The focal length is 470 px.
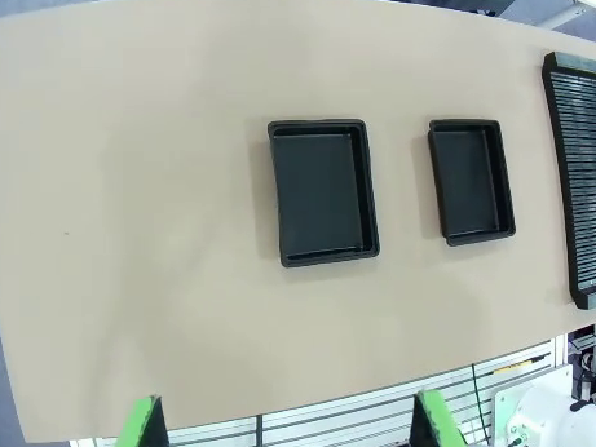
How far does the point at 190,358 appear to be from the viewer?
0.580m

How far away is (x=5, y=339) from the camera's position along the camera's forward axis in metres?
0.512

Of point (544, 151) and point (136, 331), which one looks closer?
point (136, 331)

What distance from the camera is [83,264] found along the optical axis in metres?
0.548

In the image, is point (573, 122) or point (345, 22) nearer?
point (345, 22)

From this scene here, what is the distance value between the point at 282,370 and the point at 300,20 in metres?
0.503

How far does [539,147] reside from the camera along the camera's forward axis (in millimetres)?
762

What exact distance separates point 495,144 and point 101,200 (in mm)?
598

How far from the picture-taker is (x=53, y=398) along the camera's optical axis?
1.721 feet

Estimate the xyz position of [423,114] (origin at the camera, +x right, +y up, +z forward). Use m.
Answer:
(0.194, 0.171, 0.694)

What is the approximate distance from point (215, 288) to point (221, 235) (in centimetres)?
6.9

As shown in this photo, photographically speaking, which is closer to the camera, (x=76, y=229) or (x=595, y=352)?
(x=76, y=229)

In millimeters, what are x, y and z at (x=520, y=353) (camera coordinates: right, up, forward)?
(477, -269, 889)

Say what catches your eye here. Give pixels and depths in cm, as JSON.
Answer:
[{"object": "long black ribbed rack", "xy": [592, 177], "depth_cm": 77.5}]

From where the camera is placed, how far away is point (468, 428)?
2.772 ft

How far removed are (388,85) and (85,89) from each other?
0.434 metres

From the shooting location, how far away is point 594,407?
73.3cm

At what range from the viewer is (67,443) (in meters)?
1.287
